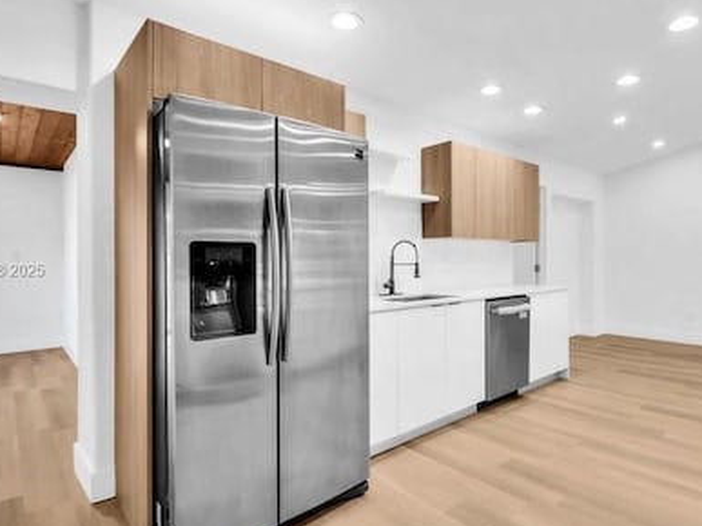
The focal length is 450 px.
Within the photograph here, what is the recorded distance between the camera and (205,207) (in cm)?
187

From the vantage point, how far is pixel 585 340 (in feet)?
21.2

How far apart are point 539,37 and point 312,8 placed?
1.58 meters

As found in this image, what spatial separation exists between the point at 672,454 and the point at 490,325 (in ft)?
4.77

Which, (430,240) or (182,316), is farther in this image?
(430,240)

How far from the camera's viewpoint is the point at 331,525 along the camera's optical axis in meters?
2.13

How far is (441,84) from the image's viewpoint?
12.1 ft

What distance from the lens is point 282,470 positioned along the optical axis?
204 cm

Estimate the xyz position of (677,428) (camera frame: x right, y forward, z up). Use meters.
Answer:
(2.39, 3.03, -1.21)

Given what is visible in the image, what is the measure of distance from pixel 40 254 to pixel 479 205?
19.7ft

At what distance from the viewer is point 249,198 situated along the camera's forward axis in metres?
1.96

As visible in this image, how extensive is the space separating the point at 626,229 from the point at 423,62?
5166mm

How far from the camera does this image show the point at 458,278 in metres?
4.53

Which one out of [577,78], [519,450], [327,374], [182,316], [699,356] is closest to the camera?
[182,316]

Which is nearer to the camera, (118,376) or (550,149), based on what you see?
(118,376)

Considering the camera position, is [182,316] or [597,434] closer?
[182,316]

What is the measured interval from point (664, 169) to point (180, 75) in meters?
6.87

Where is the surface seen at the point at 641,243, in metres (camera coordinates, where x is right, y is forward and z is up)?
(4.50, 6.51, 0.29)

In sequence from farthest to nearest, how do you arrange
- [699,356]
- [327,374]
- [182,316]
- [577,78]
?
[699,356]
[577,78]
[327,374]
[182,316]

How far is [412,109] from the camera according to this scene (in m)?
4.16

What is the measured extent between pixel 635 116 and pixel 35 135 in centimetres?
634

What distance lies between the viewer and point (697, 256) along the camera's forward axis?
5.94 m

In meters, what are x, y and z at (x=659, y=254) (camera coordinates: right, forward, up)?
(4.65, 6.31, 0.12)
